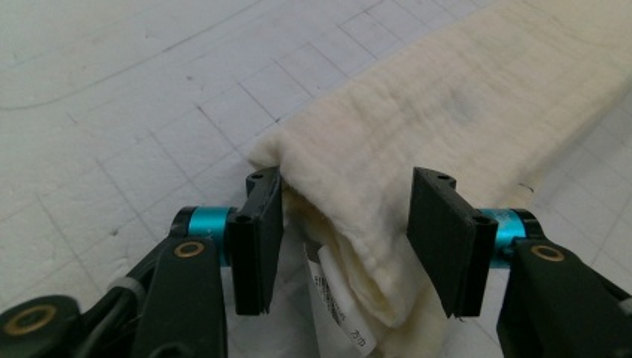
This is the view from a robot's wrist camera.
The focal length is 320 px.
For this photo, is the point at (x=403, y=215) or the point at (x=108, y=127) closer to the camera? point at (x=403, y=215)
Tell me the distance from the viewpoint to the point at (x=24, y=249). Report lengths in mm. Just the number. 98
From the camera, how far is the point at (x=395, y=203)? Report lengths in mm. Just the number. 91
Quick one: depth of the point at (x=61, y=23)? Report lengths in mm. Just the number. 137
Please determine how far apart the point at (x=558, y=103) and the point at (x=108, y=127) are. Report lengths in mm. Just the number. 174
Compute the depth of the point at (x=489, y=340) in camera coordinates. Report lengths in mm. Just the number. 104
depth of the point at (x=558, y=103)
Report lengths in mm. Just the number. 127
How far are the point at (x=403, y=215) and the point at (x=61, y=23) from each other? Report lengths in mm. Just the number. 160
